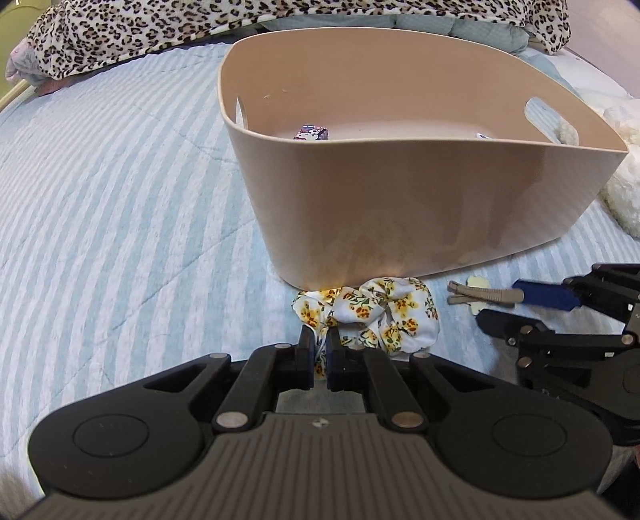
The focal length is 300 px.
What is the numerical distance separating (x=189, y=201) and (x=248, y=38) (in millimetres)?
141

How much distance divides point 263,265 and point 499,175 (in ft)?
0.482

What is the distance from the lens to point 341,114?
0.271 m

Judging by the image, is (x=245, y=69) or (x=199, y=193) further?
(x=199, y=193)

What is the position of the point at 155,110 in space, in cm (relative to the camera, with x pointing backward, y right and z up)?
(-31.0, -21.7, 19.7)

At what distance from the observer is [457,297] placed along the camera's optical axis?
181mm

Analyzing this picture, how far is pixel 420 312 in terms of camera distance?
14.4 cm

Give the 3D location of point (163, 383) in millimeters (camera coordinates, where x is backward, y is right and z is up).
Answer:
(-72, -45, -36)

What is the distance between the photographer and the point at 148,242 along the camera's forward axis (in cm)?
19.8

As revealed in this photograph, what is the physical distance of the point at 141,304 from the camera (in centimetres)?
17.1

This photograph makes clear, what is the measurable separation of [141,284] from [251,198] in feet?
0.376

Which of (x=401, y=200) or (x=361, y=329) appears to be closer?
(x=401, y=200)

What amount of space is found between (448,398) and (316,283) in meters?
0.111

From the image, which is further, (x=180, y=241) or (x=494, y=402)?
(x=180, y=241)

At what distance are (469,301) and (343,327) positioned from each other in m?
0.093

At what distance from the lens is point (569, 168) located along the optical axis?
0.113 meters

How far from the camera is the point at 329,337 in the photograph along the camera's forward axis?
0.423ft

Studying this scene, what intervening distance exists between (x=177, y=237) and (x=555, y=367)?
24.8 cm

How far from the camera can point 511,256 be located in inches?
8.02

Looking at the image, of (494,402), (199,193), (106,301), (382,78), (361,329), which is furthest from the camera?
(382,78)

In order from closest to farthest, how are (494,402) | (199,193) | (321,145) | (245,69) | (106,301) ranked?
(494,402) < (321,145) < (106,301) < (245,69) < (199,193)

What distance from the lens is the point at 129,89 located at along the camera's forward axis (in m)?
0.364

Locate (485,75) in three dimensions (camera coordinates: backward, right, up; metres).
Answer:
(-0.247, 0.181, 0.205)
